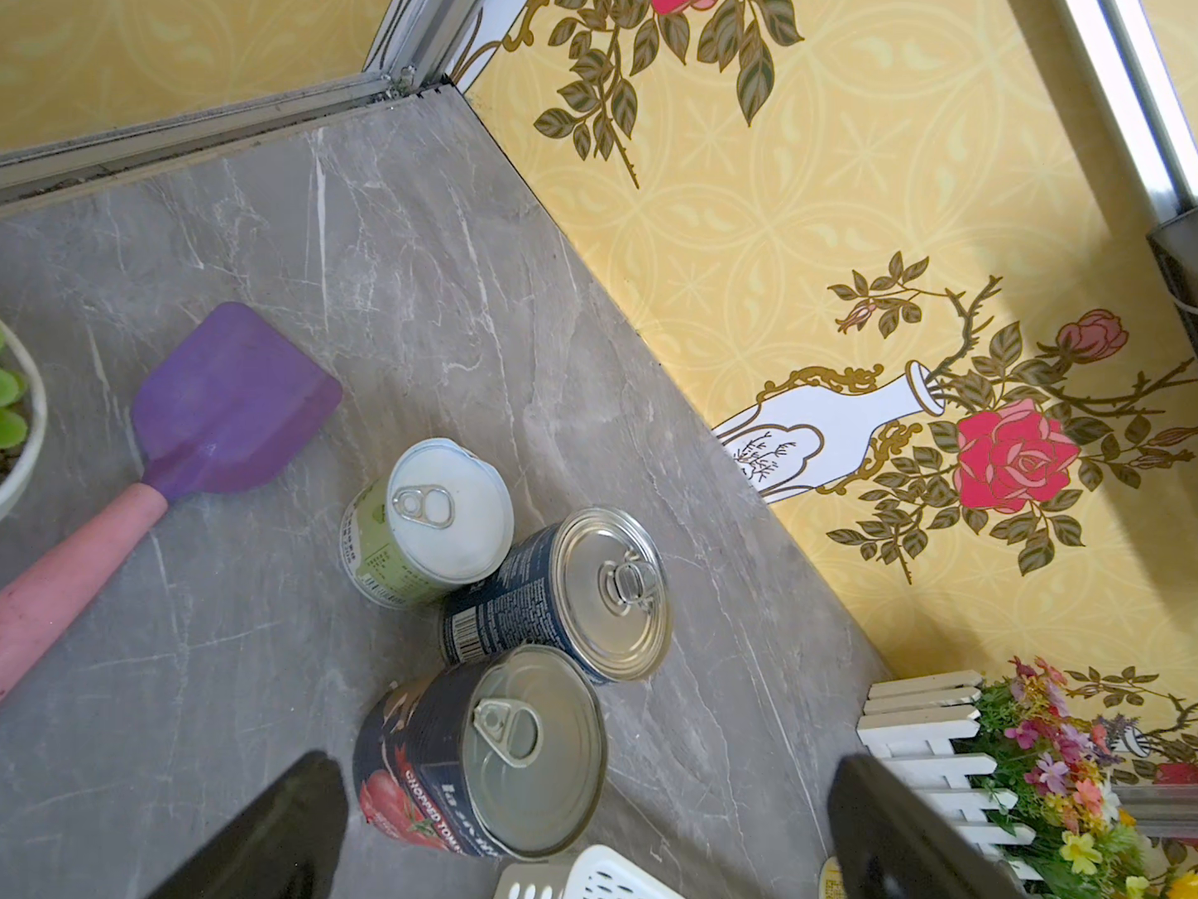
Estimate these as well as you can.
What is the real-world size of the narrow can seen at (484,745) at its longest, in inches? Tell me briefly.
Roughly 4.9 inches at its longest.

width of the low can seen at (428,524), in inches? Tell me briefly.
Probably around 2.7 inches.

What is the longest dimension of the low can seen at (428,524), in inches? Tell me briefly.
Best guess, 3.8 inches.

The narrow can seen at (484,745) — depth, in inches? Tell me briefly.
Around 8.4 inches.

